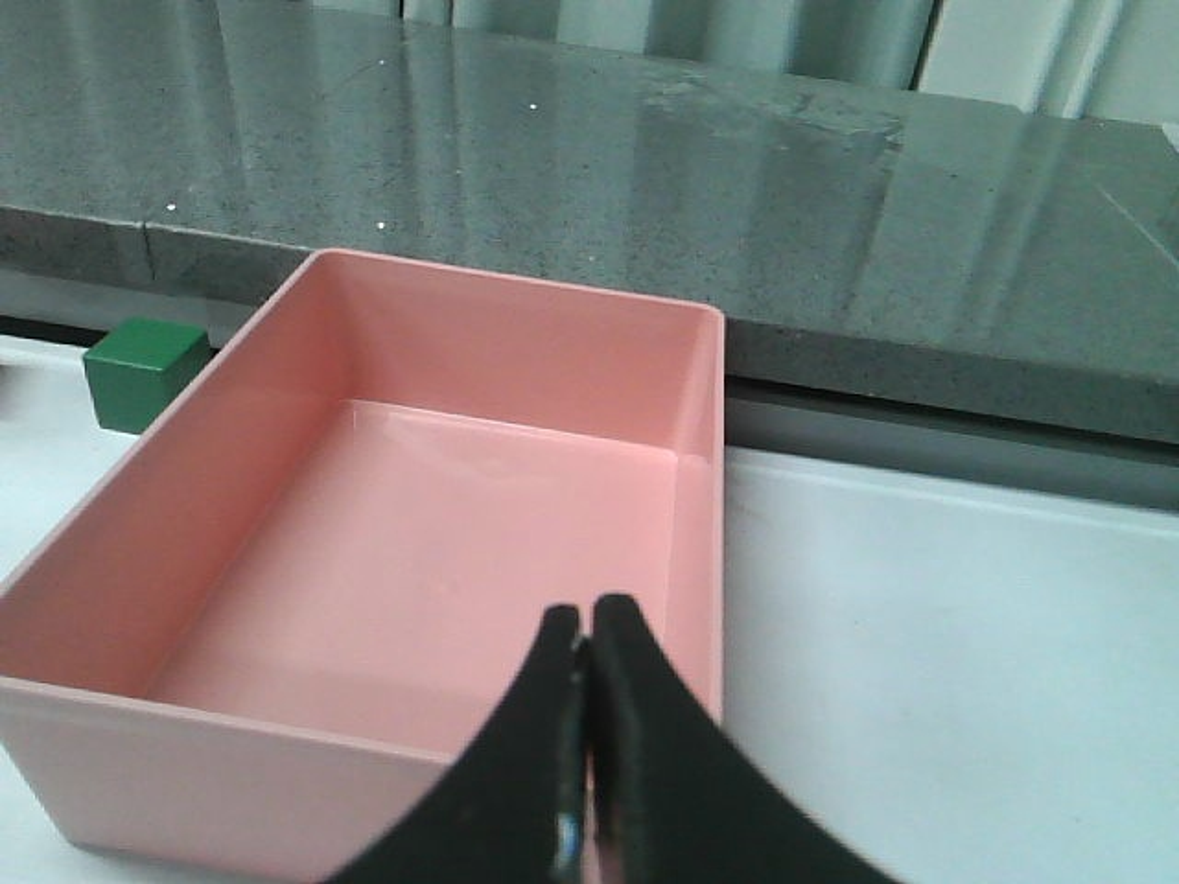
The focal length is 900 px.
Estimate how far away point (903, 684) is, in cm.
44.4
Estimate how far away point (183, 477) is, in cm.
39.9
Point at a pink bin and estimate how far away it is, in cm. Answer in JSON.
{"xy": [280, 617], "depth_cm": 42.7}
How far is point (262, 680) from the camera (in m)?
0.40
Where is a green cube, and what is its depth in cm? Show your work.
Position in the image: (140, 367)
Edge pixels: (95, 409), (180, 324)
Size in the image = √((180 − 95)² + (409 − 324)²) = 120 px
Physical size ≈ 6.7 cm
Distance = focal length × physical size ÷ size in the image = 900 × 6.7 ÷ 120 = 50.2 cm
